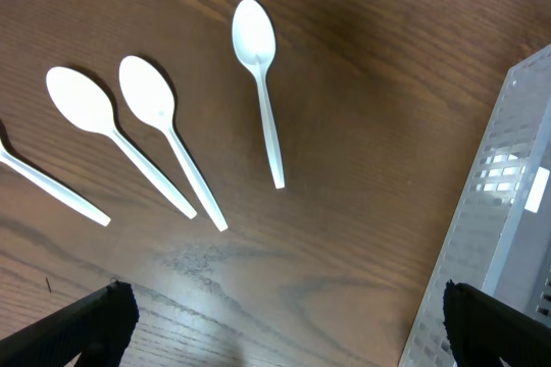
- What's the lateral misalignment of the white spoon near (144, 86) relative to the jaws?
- Probably 12.2 cm left.
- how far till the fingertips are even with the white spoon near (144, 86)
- About 22.2 cm along the axis.
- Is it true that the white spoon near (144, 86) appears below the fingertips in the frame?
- No.
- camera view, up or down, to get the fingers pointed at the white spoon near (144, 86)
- Move up in the image.
